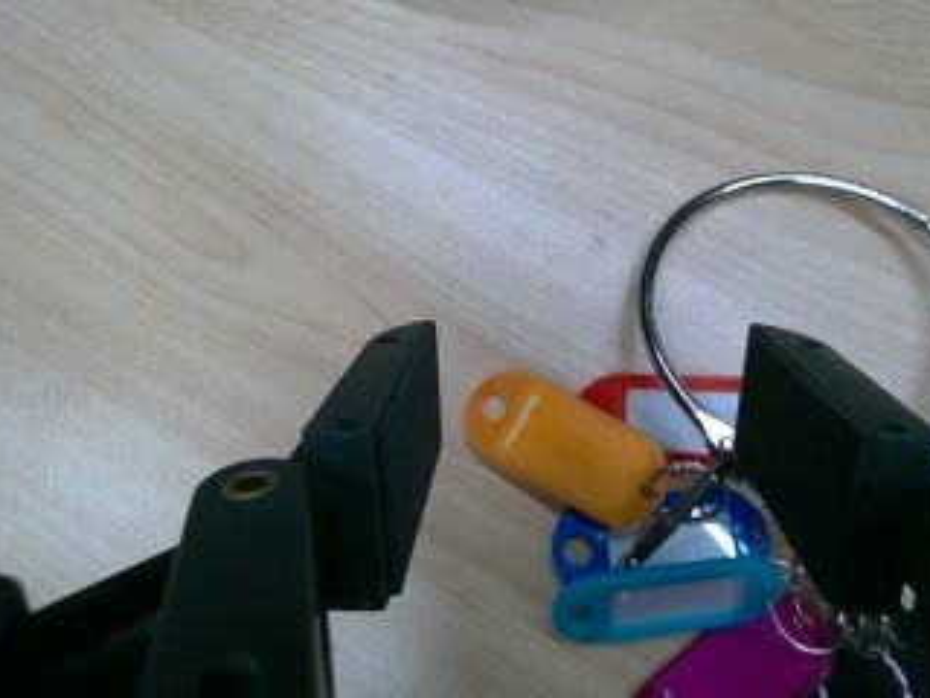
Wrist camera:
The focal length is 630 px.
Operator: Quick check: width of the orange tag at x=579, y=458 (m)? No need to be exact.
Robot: Roughly 0.02 metres
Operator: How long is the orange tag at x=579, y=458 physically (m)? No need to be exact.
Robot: Roughly 0.05 metres
